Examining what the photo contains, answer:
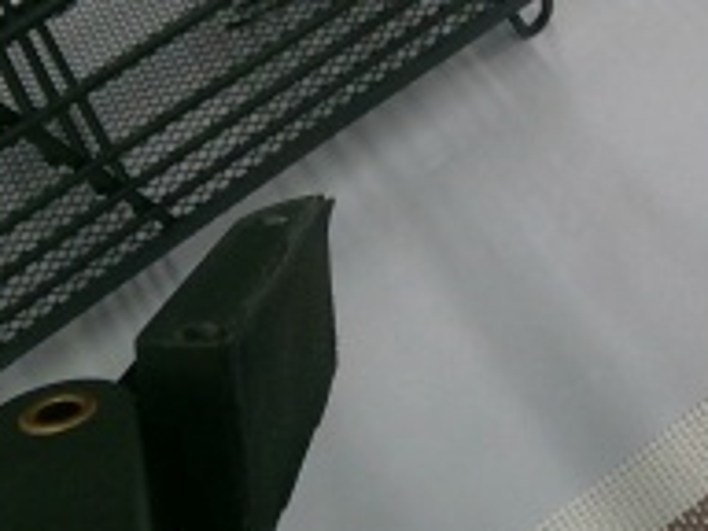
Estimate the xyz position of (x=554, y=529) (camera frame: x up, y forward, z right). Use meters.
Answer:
(-0.054, 0.162, 0.041)

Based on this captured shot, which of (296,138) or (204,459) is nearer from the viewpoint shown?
(204,459)

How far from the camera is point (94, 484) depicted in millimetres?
65

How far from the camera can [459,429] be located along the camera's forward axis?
174 millimetres

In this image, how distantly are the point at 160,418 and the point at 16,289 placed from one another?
168 mm

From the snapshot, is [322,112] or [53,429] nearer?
[53,429]

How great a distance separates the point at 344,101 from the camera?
0.17 meters

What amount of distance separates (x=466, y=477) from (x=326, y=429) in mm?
33

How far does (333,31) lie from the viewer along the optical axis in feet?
0.68

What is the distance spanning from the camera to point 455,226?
18.7cm

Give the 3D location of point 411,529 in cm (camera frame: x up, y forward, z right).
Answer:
(-5.5, 17.2, 1.3)

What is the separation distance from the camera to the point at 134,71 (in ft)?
0.74

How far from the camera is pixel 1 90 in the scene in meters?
0.23

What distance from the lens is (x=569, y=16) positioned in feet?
0.63

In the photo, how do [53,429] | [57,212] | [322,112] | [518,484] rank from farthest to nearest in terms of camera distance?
[57,212]
[322,112]
[518,484]
[53,429]

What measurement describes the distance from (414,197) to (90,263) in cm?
7.7

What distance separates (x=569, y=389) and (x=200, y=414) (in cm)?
11.2

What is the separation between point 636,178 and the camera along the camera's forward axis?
6.96 inches

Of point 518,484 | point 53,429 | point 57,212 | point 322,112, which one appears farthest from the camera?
point 57,212

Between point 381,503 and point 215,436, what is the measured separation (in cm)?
10.8

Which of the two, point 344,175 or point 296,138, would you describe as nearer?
point 296,138

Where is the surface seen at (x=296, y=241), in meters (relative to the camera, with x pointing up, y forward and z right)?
(0.003, 0.091, -0.006)

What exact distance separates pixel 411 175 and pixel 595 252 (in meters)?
0.05
